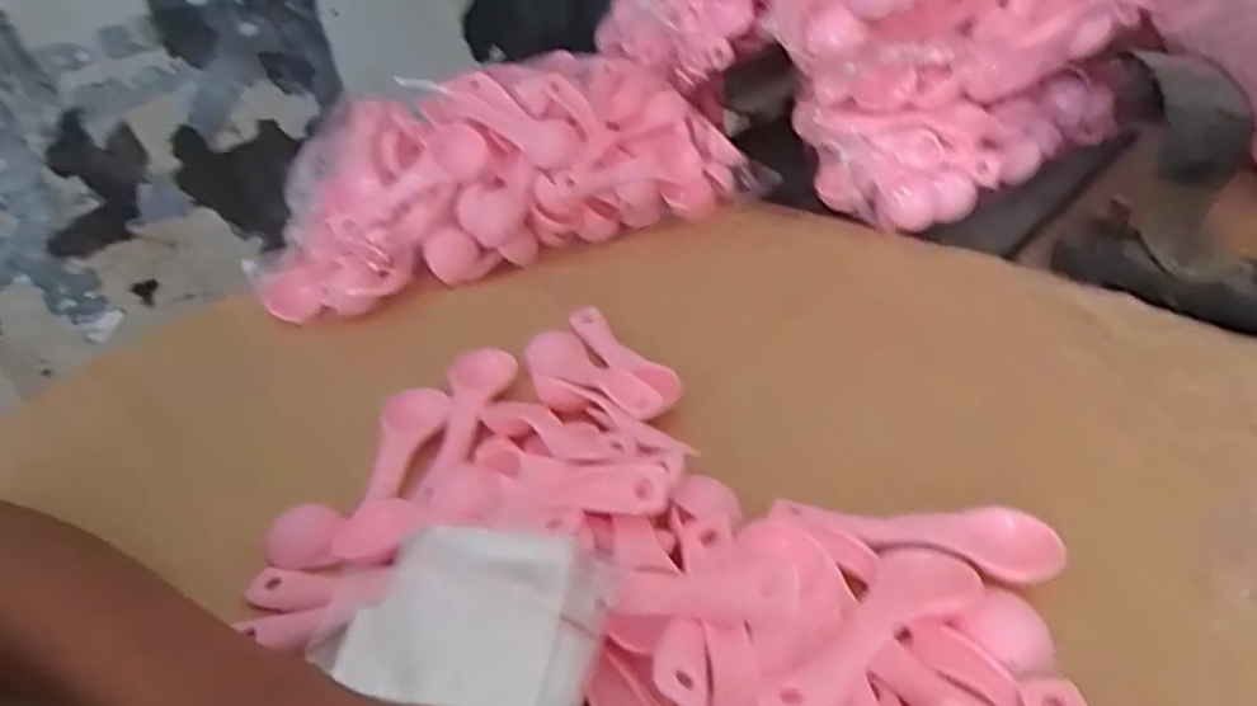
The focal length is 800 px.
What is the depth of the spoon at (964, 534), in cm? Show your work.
Opposite edges: (775, 501), (1056, 575)
True size across the line of sight: about 11.9 cm
Size in pixels = sqrt((1056 - 775)^2 + (575 - 501)^2) = 291 px
Depth = focal length * true size / size in pixels = 800 * 11.9 / 291 = 32.7 cm
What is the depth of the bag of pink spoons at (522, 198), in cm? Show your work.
Opposite edges: (256, 288), (736, 149)
True size across the line of sight: about 36.0 cm
Size in pixels = sqrt((736 - 256)^2 + (288 - 149)^2) = 500 px
Depth = focal length * true size / size in pixels = 800 * 36.0 / 500 = 57.6 cm
